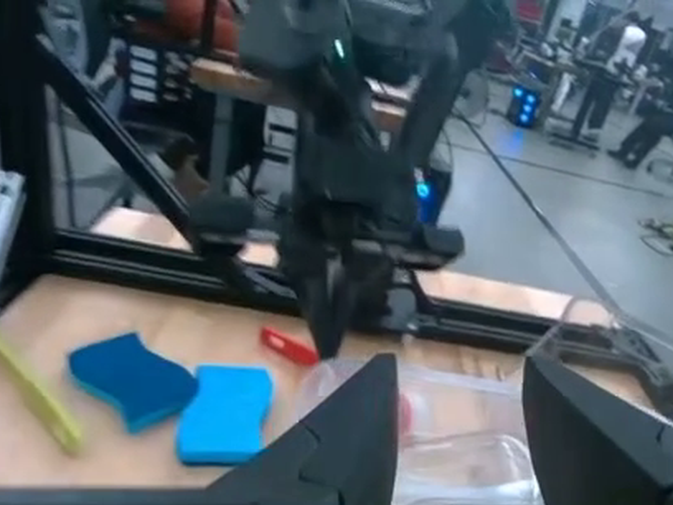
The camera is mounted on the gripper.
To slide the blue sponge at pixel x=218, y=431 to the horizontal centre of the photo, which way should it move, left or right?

right

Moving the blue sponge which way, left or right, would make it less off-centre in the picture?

right

